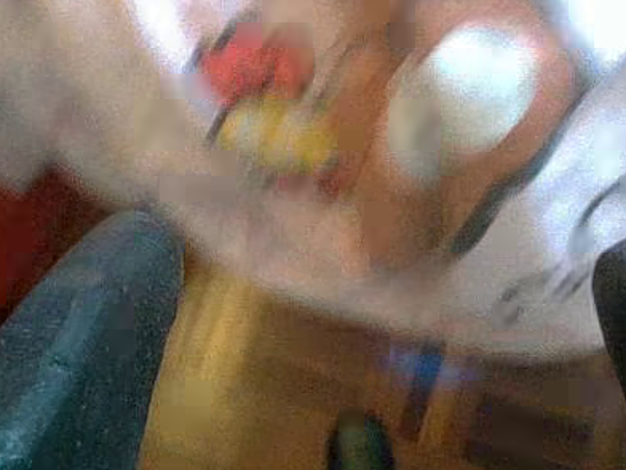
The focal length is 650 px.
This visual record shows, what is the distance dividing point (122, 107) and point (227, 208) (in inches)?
3.26

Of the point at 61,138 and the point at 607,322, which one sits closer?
the point at 607,322

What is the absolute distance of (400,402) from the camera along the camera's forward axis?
0.69 m

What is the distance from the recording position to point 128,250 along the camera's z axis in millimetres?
86

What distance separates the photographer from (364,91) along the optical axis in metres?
0.26

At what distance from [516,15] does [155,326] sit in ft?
0.60

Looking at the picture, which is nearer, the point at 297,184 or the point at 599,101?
the point at 599,101

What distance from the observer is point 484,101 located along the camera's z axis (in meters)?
0.23

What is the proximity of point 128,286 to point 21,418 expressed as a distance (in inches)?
0.93

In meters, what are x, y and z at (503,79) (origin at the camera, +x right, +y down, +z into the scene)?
(0.068, -0.056, 0.225)

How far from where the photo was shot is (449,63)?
227mm

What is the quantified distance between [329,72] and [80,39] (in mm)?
115

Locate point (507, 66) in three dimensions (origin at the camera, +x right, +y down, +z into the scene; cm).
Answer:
(6.9, -6.0, 22.4)

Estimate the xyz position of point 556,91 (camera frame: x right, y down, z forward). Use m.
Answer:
(0.089, -0.052, 0.228)

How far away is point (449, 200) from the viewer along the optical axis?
0.867 ft

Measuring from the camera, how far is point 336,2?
0.912 ft

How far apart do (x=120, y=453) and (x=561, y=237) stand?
0.24 m

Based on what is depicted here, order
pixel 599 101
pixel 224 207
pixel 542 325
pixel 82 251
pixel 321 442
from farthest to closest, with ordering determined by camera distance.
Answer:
1. pixel 321 442
2. pixel 224 207
3. pixel 542 325
4. pixel 599 101
5. pixel 82 251

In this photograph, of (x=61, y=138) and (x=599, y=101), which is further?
(x=61, y=138)

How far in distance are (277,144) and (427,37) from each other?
0.10m

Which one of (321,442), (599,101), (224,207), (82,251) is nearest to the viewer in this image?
(82,251)

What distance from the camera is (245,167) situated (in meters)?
0.32

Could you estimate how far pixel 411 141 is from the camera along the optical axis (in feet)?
0.83
